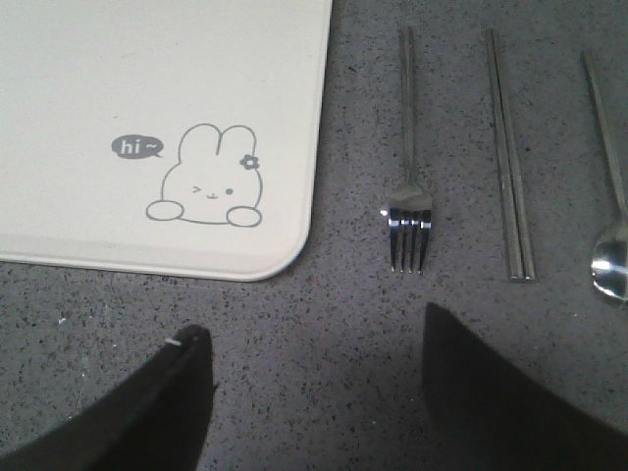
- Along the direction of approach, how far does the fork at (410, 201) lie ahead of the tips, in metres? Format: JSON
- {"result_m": 0.172}
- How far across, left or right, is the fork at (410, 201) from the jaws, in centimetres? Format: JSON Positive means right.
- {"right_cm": 5.4}
